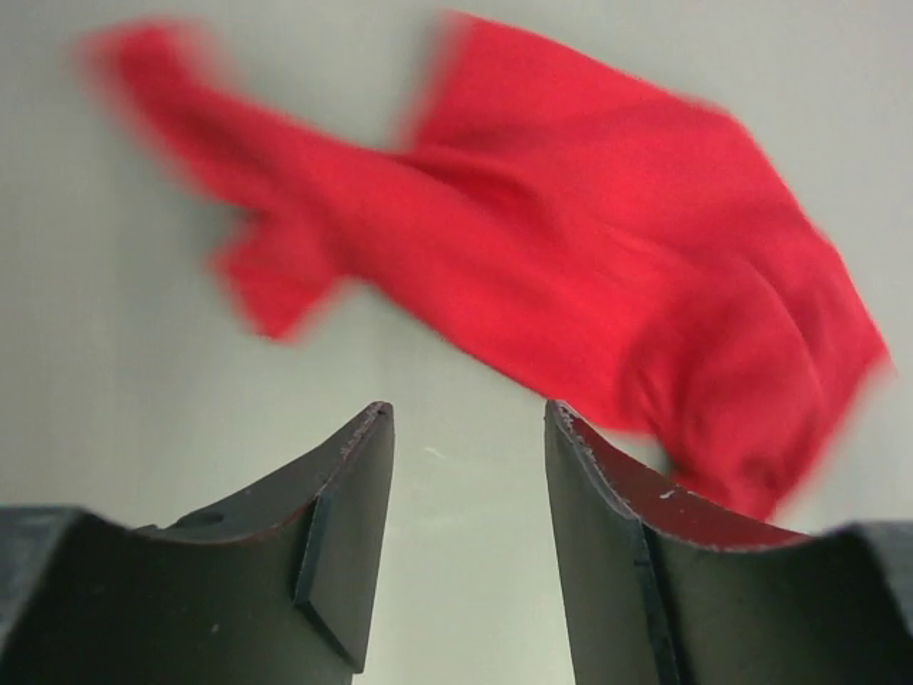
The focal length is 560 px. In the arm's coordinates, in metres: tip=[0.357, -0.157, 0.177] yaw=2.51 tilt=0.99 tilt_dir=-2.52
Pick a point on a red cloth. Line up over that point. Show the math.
Red cloth: at (591, 229)
Where the gripper would land: (338, 393)
Offset right in the picture ≈ 0.143 m
Offset up in the picture ≈ 0.096 m
Picture right, in the arm's axes = (cos(yaw), sin(yaw)) = (cos(2.51), sin(2.51)) = (-0.807, 0.590)
Picture up, in the arm's axes = (-sin(yaw), cos(yaw)) = (-0.590, -0.807)
Move = offset right × picture right + offset up × picture up = 0.143 × (-0.807, 0.590) + 0.096 × (-0.590, -0.807) = (-0.172, 0.007) m
Goal = tip + move = (0.357, -0.157) + (-0.172, 0.007) = (0.185, -0.150) m
Length of the move = √((-0.172)² + 0.007²) = 0.172 m
Already lined up (within 0.02 m)? 0.172 ≥ 0.02, so no
